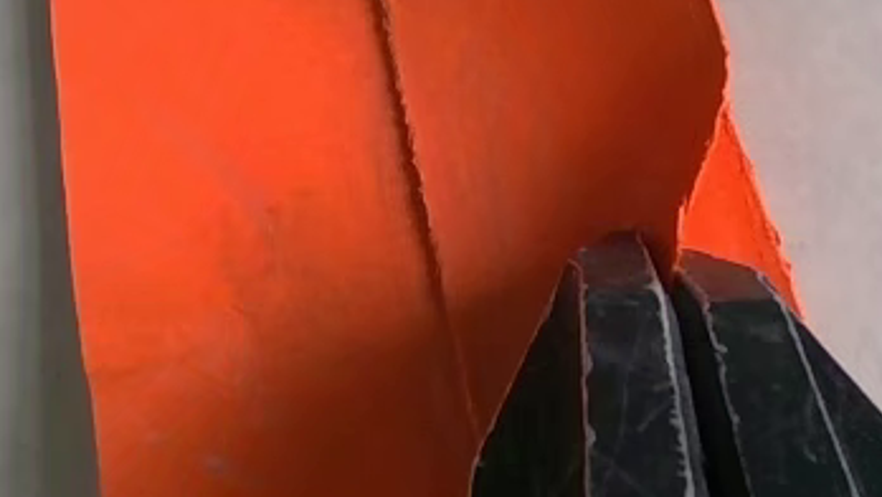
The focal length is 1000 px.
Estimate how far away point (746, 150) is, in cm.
11.9
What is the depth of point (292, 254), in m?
0.11
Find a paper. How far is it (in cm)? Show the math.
Pixel: (389, 44)
Endpoints: (67, 189), (713, 18)
Size in pixels = sqrt((713 - 67)^2 + (189 - 18)^2) = 668 px
Real size ≈ 7.3 cm
Distance from the camera = focal length * real size / size in pixels = 1000 * 7.3 / 668 = 10.9 cm
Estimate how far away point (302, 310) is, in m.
0.10
